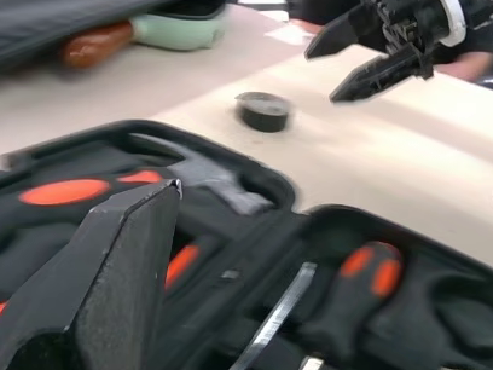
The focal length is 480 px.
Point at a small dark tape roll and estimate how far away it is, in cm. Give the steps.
Location: (262, 113)
Opposite edges: (236, 108), (289, 116)
Size in the image = √((289 - 236)² + (116 - 108)²) = 54 px
Physical size ≈ 5.0 cm
Distance = focal length · physical size / size in the image = 480 · 5.0 / 54 = 44.4 cm
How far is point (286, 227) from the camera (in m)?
0.261
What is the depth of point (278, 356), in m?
0.192
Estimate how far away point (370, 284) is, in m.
0.236
